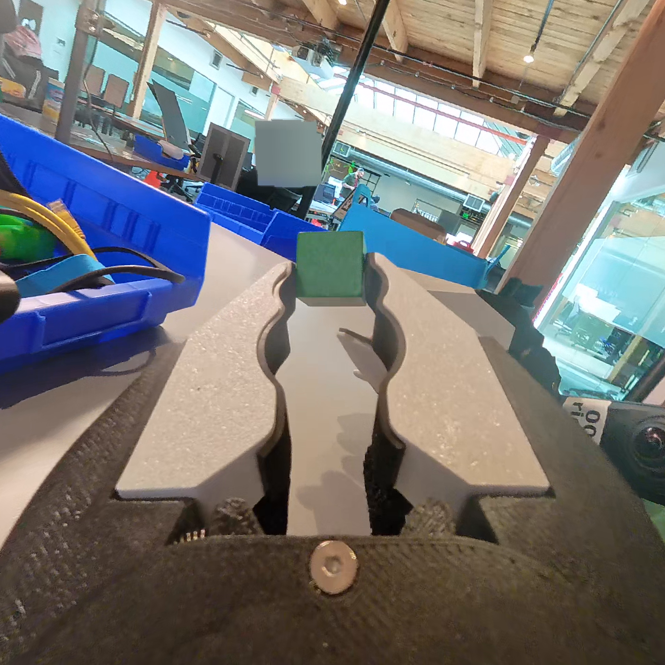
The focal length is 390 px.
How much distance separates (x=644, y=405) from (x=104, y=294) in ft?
0.986

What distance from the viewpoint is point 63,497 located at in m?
0.064

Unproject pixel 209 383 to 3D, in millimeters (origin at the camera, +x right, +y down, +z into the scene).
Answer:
(-26, 10, 84)

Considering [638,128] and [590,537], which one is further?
[638,128]

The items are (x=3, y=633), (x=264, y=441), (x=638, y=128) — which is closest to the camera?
(x=3, y=633)

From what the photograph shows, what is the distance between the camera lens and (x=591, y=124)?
1.477 m

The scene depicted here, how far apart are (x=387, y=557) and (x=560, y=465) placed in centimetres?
3.5

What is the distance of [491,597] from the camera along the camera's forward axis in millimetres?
50

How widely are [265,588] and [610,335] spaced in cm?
524.0

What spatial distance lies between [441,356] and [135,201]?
32.3 cm

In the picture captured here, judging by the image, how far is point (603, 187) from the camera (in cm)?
149.5

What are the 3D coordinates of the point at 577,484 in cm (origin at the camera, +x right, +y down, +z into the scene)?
(4.0, 2.4, 6.6)

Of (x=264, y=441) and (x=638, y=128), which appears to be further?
(x=638, y=128)

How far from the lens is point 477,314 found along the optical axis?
0.660ft

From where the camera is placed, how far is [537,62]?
4535 millimetres

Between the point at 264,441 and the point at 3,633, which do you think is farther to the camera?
the point at 264,441

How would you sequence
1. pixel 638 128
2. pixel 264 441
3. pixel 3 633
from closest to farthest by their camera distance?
1. pixel 3 633
2. pixel 264 441
3. pixel 638 128

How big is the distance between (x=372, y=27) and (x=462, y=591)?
1837 mm

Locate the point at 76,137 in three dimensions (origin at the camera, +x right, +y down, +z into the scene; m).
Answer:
(-1.321, -1.015, 1.934)

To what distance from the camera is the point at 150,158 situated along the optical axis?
2350 mm

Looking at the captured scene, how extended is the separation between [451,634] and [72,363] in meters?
0.268

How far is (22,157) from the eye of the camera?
0.340m

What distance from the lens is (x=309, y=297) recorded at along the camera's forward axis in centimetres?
14.2
